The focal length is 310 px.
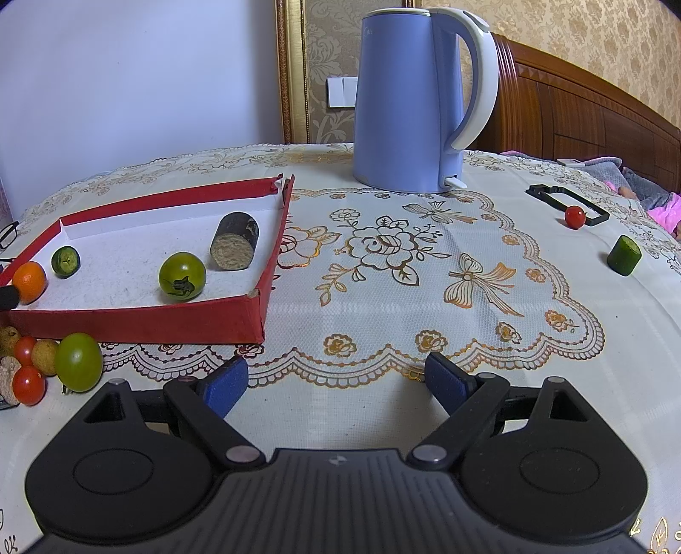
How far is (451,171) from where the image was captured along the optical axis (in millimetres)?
346

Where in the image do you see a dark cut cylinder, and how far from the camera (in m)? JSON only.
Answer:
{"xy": [235, 246], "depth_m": 0.220}

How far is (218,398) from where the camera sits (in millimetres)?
100

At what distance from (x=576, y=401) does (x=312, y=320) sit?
152mm

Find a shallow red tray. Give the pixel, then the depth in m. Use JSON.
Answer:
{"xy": [141, 326], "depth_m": 0.161}

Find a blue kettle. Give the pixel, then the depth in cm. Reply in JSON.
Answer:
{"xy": [409, 98], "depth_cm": 30.2}

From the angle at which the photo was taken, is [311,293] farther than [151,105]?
No

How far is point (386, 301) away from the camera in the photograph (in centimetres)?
20.5

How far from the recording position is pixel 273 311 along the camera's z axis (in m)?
0.20

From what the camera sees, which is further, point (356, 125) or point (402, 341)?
point (356, 125)

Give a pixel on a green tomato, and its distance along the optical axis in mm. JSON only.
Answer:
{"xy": [78, 361], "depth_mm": 131}

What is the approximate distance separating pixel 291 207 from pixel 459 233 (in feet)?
0.57

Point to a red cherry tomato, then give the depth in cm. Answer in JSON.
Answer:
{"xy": [575, 216], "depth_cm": 28.5}

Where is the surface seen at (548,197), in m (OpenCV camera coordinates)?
(0.287, -0.117, 0.351)

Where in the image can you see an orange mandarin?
[29,281]

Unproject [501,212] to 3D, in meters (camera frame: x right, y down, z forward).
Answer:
(0.187, -0.081, 0.319)

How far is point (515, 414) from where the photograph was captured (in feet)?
0.28

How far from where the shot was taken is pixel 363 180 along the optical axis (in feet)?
1.28

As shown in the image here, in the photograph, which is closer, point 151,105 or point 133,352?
point 133,352

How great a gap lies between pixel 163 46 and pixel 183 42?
2.61 inches

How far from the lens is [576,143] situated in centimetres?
85.5

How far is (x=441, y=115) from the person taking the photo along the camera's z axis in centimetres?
30.7
